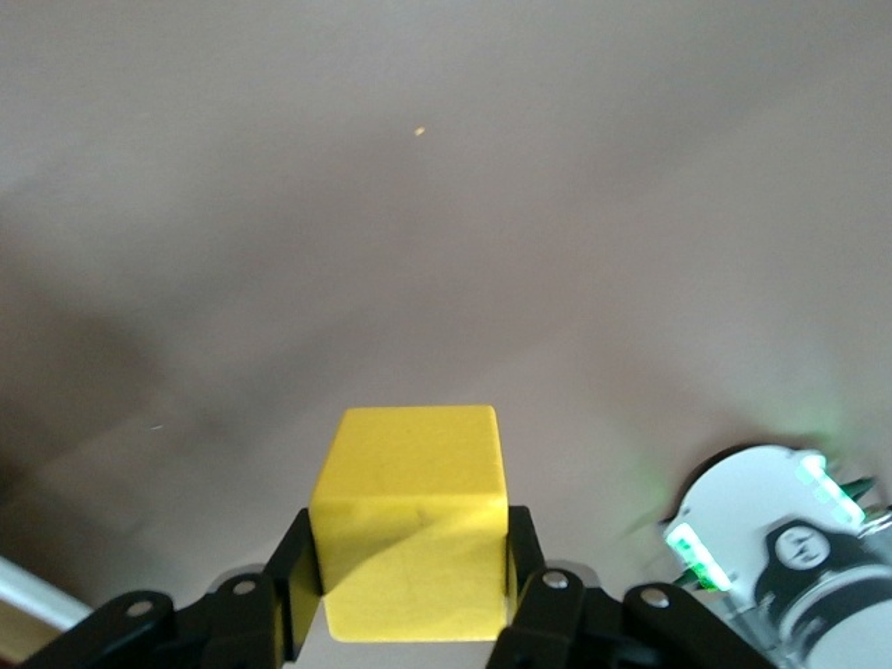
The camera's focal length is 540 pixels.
How wide is the yellow block at (410,495) from the gripper's point of view? roughly 1.9 inches
Give me the depth of the yellow block at (410,495). roughly 5.1 inches
